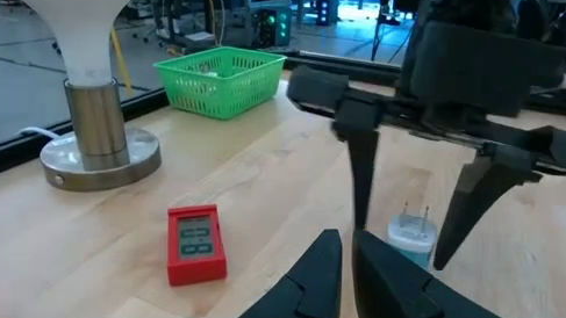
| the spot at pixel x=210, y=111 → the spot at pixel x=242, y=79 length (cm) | 5.5 |
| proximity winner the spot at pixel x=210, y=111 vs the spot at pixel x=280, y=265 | spot at pixel x=280, y=265 |
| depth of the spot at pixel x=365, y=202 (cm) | 22.6 |
